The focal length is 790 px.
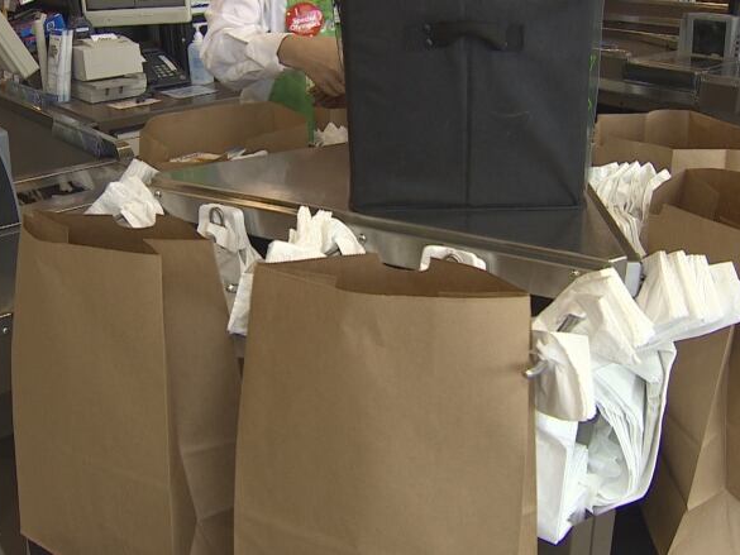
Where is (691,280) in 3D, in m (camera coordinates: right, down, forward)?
(0.34, 0.00, 0.84)

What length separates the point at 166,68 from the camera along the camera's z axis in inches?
143

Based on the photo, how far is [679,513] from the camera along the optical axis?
101 centimetres

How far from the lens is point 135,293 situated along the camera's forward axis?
0.86 metres

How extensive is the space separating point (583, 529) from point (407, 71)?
1.96ft

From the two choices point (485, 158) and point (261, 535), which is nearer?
point (261, 535)

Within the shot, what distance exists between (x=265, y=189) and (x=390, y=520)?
0.61 m

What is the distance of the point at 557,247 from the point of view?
944 millimetres

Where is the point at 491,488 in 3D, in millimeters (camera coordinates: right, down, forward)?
(116, 201, 751)

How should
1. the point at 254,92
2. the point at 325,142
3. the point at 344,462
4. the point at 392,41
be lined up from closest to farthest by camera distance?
the point at 344,462 → the point at 392,41 → the point at 325,142 → the point at 254,92

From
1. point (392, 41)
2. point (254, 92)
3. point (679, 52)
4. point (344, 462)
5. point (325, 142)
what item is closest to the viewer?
point (344, 462)

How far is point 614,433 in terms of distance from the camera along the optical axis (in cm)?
95

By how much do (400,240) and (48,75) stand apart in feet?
9.20

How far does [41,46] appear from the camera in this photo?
3.29 m

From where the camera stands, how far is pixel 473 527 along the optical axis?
2.51ft

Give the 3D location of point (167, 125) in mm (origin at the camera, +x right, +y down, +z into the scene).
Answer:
(-411, -308, 1601)

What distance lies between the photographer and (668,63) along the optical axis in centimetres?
344

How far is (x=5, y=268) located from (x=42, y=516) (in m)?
0.53

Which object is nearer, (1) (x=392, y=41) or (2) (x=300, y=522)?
(2) (x=300, y=522)

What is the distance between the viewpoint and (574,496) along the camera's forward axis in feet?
2.98

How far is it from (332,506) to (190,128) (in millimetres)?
1073

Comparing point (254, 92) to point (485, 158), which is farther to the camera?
point (254, 92)

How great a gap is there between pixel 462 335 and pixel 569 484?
29 cm
